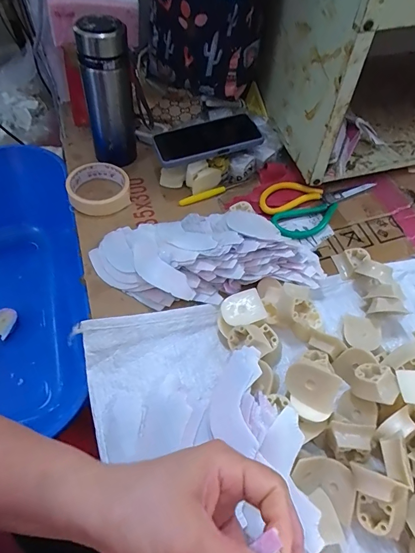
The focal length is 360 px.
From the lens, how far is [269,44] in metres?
0.566

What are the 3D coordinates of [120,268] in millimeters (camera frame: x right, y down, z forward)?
(-113, -11, 473)

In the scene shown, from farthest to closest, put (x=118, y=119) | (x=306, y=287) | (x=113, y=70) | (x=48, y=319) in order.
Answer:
(x=48, y=319)
(x=118, y=119)
(x=113, y=70)
(x=306, y=287)

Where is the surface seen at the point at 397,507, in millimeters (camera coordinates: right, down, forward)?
(165, 201, 318)

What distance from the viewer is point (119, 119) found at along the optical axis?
0.538 m

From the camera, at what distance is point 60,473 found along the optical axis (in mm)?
221

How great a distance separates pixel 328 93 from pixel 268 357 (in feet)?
1.087

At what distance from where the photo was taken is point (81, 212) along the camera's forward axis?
21.76 inches

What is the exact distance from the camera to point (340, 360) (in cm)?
41.3

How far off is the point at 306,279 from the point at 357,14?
28.2cm

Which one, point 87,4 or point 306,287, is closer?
point 306,287

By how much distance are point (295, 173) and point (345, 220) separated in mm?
115

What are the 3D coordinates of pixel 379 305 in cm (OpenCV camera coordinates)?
(20.6, 3.5, 43.7)

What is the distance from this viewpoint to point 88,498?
205 mm

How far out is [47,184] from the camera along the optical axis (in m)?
0.735

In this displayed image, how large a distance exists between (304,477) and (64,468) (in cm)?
22.1

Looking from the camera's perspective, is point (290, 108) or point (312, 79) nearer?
point (312, 79)

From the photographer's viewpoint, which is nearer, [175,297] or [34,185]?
[175,297]

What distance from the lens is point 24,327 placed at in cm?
68.8

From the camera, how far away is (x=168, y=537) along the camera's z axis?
0.624 feet

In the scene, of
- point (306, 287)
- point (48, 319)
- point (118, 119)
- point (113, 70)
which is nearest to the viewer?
point (306, 287)

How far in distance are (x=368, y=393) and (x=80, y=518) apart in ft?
0.930

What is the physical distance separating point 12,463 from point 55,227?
2.091ft
